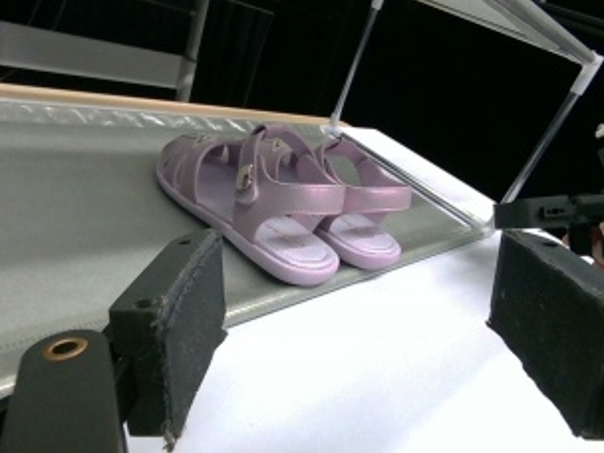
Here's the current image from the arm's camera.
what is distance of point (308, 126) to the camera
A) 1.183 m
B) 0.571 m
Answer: B
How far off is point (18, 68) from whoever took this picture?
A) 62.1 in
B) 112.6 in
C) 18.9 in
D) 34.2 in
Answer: A
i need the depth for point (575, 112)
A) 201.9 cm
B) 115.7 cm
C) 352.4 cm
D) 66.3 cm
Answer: B
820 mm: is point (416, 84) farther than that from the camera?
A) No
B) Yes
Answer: B
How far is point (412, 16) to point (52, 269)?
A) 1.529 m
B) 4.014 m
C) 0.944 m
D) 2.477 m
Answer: A
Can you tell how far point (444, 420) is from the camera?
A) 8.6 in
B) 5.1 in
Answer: A
